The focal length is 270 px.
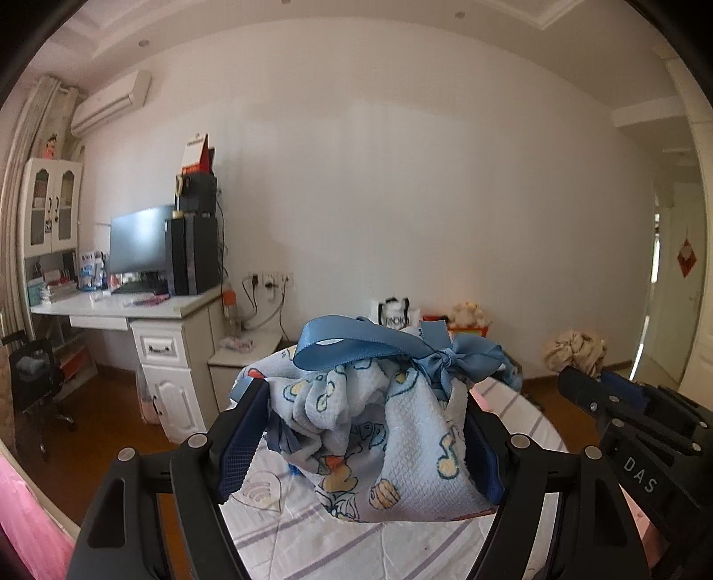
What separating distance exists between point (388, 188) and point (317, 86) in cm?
90.8

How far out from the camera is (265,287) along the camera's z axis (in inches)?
68.84

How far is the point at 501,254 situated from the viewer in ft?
5.93

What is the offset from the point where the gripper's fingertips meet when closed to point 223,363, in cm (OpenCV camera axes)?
(-71.2, 22.9, 120.6)

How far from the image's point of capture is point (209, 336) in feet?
4.56

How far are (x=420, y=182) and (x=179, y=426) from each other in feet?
6.94

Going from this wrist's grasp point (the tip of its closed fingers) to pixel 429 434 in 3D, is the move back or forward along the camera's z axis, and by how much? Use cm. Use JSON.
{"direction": "back", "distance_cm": 5.6}

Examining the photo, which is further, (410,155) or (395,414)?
(410,155)

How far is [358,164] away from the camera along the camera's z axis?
159.4 centimetres

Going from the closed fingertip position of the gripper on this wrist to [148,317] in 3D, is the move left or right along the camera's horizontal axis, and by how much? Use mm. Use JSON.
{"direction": "left", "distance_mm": 1044}

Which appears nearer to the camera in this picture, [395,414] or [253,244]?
[395,414]

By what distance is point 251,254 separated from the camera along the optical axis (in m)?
1.69

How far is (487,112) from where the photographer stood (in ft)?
4.96

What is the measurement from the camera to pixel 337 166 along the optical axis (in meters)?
1.59

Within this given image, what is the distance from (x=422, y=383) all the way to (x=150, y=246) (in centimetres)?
207.6

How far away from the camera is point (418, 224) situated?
1720 millimetres

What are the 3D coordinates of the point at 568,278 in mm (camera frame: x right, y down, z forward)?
(1756, -289, 1880)

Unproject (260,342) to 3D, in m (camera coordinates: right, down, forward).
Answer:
(-0.591, 0.177, 1.588)

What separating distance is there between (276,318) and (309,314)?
226mm

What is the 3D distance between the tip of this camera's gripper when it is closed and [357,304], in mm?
1703

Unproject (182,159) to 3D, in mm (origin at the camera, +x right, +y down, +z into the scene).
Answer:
(-1175, -1015, 1386)

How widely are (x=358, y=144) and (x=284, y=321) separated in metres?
1.25

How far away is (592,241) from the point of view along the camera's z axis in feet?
5.90

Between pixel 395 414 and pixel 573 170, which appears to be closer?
pixel 395 414

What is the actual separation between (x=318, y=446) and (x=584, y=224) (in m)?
2.69
